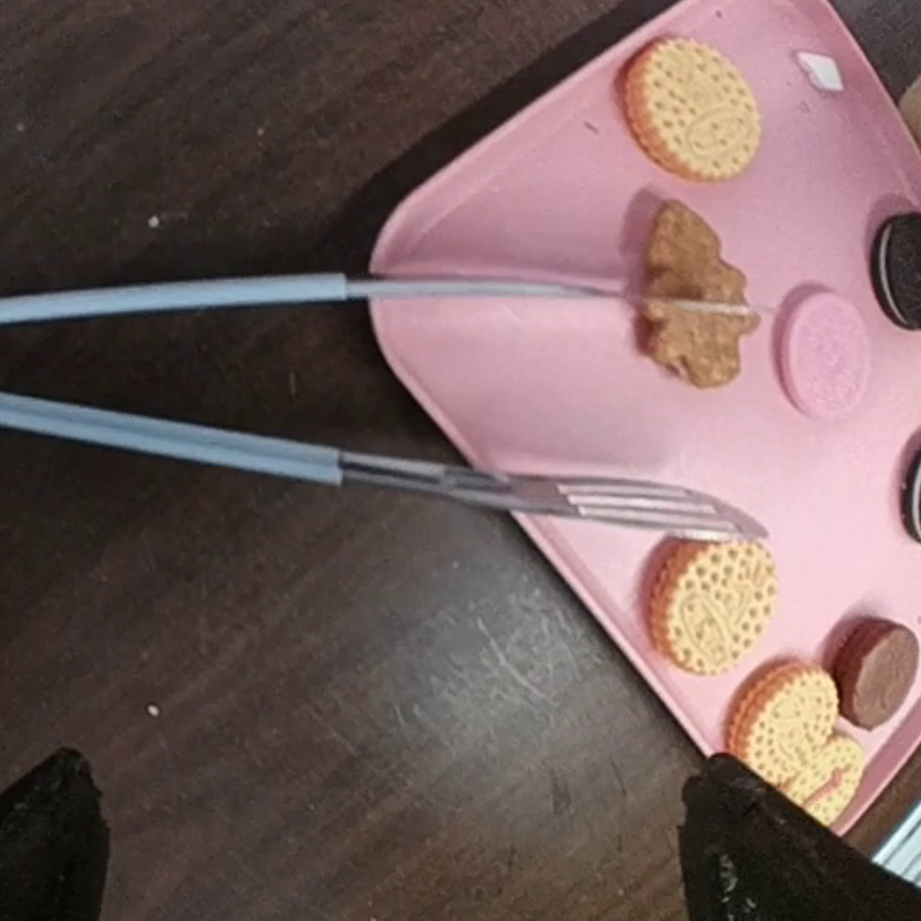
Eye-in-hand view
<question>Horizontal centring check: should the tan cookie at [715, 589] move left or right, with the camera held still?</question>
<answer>left</answer>
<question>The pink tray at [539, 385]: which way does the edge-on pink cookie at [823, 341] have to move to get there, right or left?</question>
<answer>left</answer>
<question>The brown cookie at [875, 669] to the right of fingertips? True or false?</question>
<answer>True.</answer>
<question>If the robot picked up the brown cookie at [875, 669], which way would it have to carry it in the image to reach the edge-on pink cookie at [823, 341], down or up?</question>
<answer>up</answer>
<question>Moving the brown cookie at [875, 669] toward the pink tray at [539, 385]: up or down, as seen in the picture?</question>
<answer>up</answer>
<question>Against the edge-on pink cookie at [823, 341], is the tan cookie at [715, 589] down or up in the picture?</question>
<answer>down</answer>
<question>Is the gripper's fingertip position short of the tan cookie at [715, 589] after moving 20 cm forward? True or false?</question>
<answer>False.</answer>
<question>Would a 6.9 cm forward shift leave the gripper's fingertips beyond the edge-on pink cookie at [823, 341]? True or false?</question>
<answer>False.</answer>
